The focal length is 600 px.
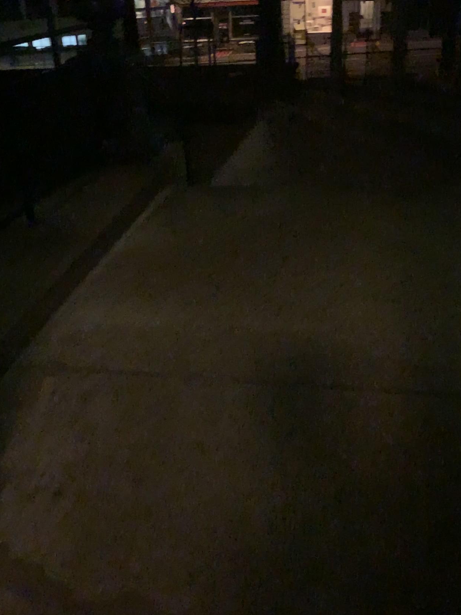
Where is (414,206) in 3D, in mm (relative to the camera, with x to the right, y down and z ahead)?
(1233, -678, 3964)

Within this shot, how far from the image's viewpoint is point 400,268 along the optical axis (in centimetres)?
318

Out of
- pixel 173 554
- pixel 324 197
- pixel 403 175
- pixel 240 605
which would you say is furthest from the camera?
pixel 403 175

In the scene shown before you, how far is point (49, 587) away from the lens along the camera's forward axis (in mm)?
1666

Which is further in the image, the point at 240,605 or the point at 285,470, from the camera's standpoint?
the point at 285,470

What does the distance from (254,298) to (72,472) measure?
1302 millimetres

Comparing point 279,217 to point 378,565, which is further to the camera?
point 279,217

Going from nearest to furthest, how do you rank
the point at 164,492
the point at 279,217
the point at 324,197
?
the point at 164,492 < the point at 279,217 < the point at 324,197

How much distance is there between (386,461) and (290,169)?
11.0 ft

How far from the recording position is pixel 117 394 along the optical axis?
7.84 ft

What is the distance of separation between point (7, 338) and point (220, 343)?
0.91m

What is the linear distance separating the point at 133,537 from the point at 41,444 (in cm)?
57

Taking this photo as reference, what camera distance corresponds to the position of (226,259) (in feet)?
11.1

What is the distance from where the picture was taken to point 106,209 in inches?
150

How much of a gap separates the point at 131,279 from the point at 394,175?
8.02 feet

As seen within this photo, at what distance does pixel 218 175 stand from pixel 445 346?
2796 mm

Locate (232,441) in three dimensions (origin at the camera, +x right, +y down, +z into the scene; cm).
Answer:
(1, 47, 211)

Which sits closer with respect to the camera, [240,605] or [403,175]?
[240,605]

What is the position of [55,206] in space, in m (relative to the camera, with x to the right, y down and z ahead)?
(-1.12, -0.65, 3.81)

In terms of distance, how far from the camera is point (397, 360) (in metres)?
2.46

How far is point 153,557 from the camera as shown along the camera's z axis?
68.0 inches

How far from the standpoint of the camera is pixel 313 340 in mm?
2635

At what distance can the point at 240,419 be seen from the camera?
2.21 meters
